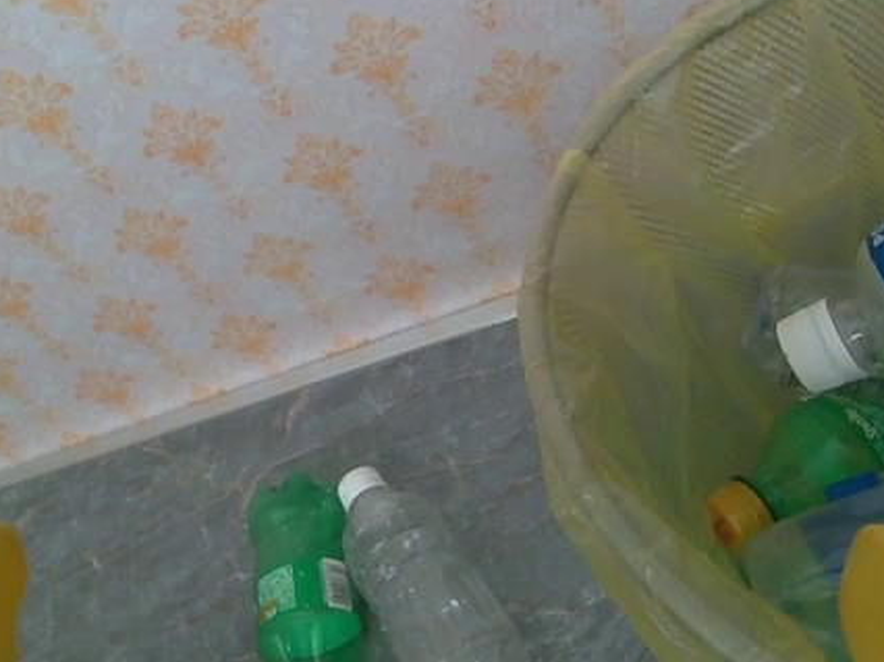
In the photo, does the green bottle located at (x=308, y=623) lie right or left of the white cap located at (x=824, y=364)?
Left.
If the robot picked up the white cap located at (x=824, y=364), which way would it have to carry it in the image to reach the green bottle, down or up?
Down.
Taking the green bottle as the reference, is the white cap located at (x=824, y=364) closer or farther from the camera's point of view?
Closer.
